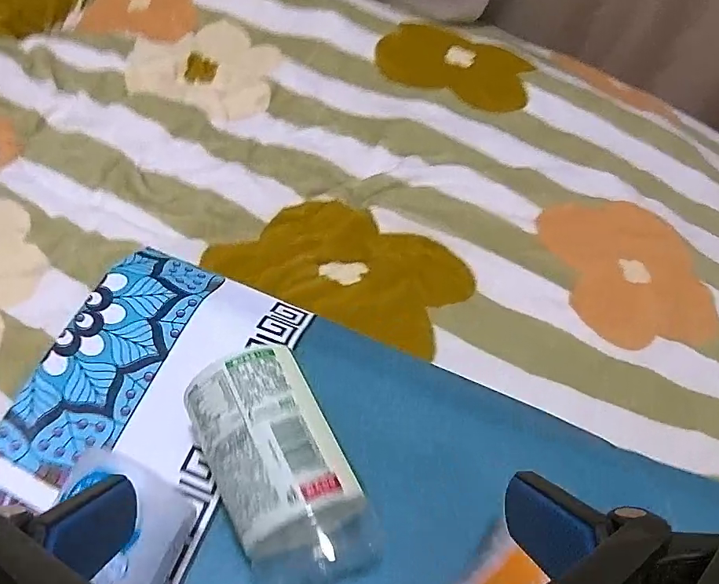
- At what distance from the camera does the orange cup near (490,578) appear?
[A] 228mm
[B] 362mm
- A
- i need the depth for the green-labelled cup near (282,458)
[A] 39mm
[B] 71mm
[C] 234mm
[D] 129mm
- C
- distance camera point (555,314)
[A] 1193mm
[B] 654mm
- B
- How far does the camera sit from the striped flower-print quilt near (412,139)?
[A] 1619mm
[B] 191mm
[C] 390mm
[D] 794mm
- D
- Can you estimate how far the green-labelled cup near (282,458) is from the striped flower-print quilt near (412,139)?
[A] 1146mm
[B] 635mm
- B
